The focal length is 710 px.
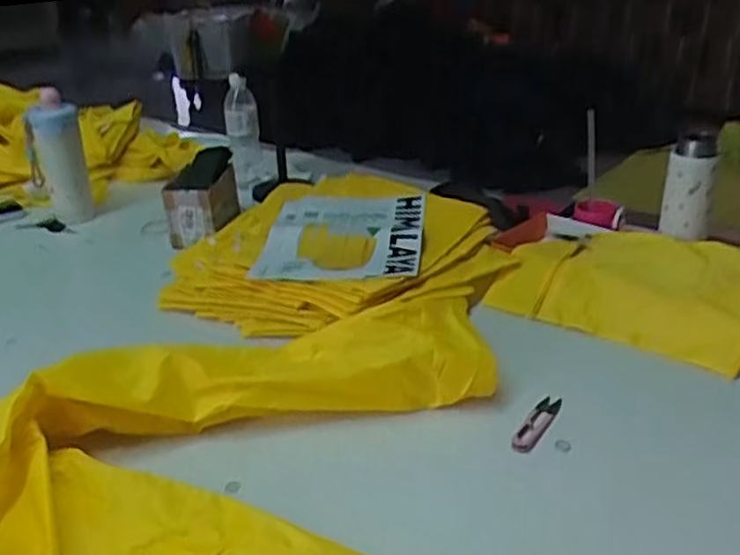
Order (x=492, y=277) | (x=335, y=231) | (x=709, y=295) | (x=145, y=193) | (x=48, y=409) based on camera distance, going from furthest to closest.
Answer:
(x=145, y=193) > (x=335, y=231) > (x=492, y=277) > (x=709, y=295) > (x=48, y=409)

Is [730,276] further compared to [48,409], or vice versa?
[730,276]

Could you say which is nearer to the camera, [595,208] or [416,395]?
[416,395]

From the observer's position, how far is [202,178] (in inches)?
46.24

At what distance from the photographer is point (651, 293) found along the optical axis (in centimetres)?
90.7

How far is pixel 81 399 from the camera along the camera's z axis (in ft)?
2.263

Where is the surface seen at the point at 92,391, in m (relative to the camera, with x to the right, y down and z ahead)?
(-0.274, 0.113, 0.697)

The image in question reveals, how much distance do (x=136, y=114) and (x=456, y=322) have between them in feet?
3.397

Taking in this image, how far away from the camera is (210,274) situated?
100.4 cm

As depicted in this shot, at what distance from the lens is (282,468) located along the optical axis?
0.702m

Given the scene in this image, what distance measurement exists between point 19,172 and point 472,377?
1163 mm

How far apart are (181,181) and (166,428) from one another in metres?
0.558

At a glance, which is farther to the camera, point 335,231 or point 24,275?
point 24,275

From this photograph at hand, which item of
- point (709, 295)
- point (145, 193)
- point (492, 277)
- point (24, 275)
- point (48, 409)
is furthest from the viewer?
point (145, 193)

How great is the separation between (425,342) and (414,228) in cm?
34.9

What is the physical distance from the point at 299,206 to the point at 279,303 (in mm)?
284

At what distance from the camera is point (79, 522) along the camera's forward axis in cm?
60.8

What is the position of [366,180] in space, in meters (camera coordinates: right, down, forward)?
(-0.005, -0.164, 1.193)

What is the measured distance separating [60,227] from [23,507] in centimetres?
72.6

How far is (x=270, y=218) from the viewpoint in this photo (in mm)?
1123

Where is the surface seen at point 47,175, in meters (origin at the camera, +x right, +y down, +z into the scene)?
(-0.577, -0.182, 1.262)

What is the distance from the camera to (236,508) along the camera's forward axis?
61.2cm

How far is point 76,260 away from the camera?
1203mm
